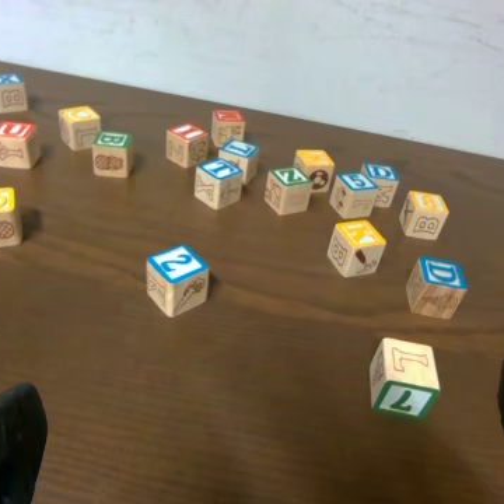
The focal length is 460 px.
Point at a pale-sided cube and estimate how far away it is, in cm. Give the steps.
Pixel: (175, 266)
Edge pixels: (165, 251), (191, 309)
Size in pixels = sqrt((191 - 165)**2 + (309 - 251)**2) = 64 px
Real size ~ 4.1 cm
Distance = focal length * real size / size in pixels = 460 * 4.1 / 64 = 29.5 cm
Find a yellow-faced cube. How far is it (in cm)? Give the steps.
Pixel: (359, 242)
Edge pixels: (346, 276), (365, 219)
Size in pixels = sqrt((365 - 346)**2 + (276 - 219)**2) = 60 px
Real size ~ 4.8 cm
Distance = focal length * real size / size in pixels = 460 * 4.8 / 60 = 36.8 cm
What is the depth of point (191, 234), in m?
0.363
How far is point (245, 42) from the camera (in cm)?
54.0
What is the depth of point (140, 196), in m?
0.394
